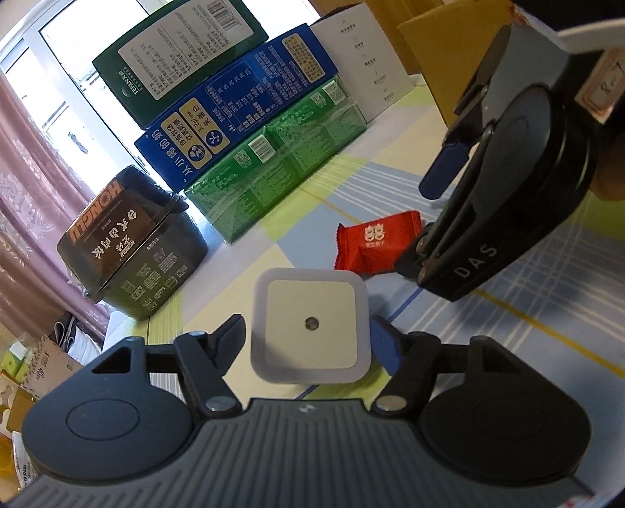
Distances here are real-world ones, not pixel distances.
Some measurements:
point (169, 143) to point (257, 231) dist = 6 inches.
camera-to-point (416, 293) distance = 7 inches.
point (525, 294) depth (from camera) = 5 inches.
more distant: point (216, 221) or point (239, 338) = Point (216, 221).
closest between point (257, 231) and point (60, 261) = Point (257, 231).
Distance (point (525, 294), point (216, 221)) = 13 inches.
measured depth of point (169, 143) = 12 inches.
